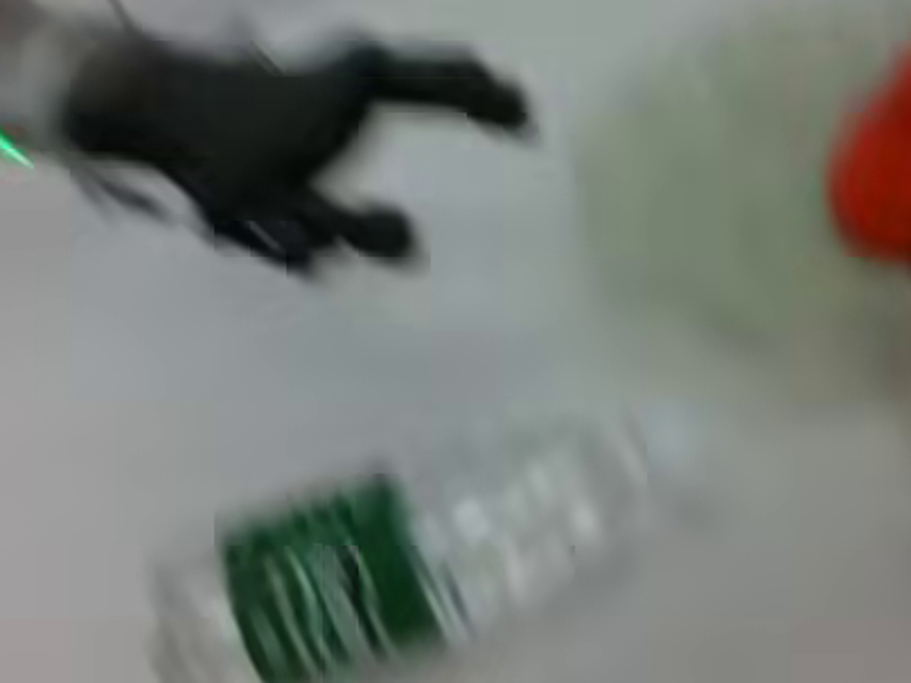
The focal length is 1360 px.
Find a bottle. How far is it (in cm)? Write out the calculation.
Position in the image: (395, 564)
Edges: (158, 649), (684, 465)
Span in pixels = sqrt((684 - 158)**2 + (649 - 465)**2) = 557 px
Actual span ~ 18.2 cm
Distance from the camera = focal length * actual span / span in pixels = 1360 * 18.2 / 557 = 44.4 cm
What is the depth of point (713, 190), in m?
0.571
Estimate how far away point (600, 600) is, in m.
0.436
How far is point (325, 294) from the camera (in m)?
0.630
